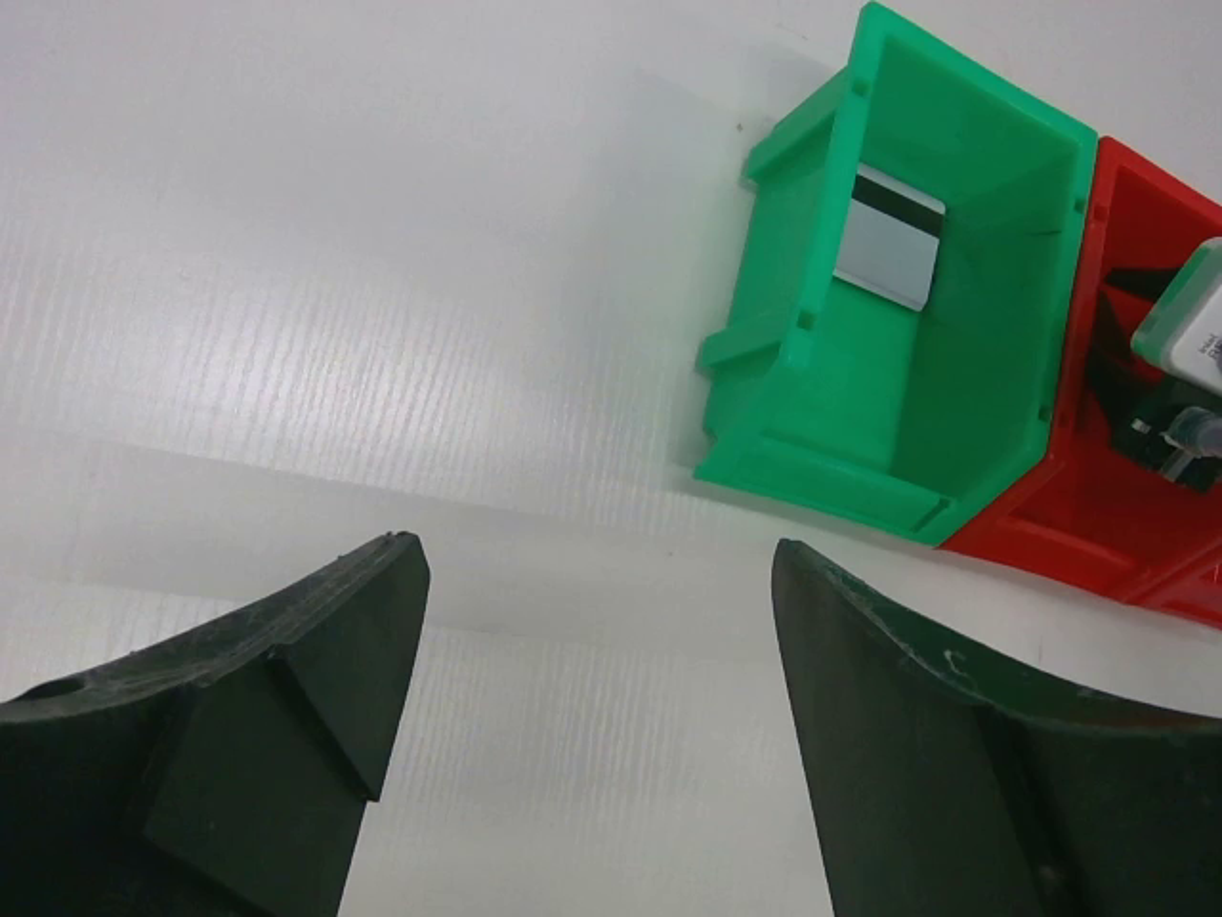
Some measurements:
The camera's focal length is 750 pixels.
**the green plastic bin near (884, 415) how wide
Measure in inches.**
5.2 inches wide.

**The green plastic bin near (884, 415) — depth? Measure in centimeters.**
35.7 centimeters, roughly.

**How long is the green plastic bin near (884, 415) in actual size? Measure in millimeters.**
close to 186 millimeters

